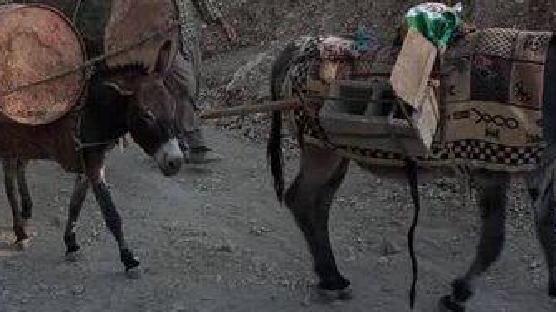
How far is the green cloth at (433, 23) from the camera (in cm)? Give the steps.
Endpoints: (402, 24), (463, 24)
Physical size ≈ 31.6 cm
Size in the image = 463 - 402 = 61 px
Focal length ≈ 780 px
Depth = focal length × physical size / size in the image = 780 × 31.6 / 61 = 404.1 cm
